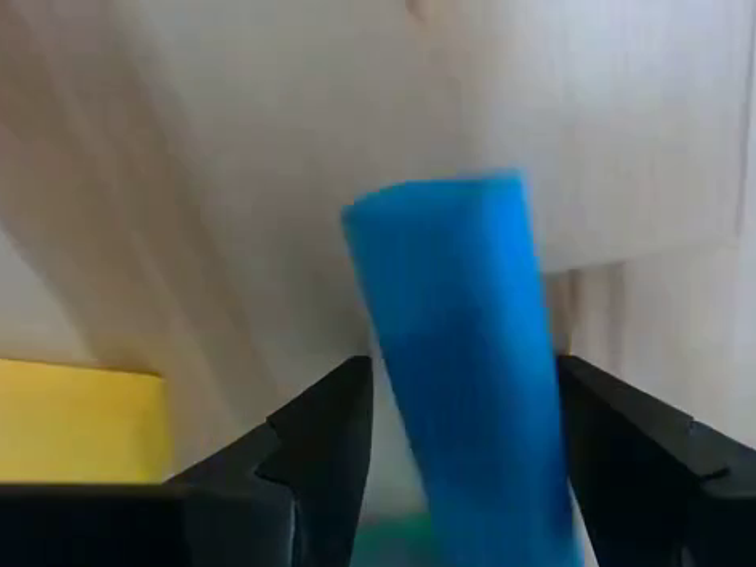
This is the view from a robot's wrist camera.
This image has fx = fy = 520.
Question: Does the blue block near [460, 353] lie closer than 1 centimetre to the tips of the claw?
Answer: no

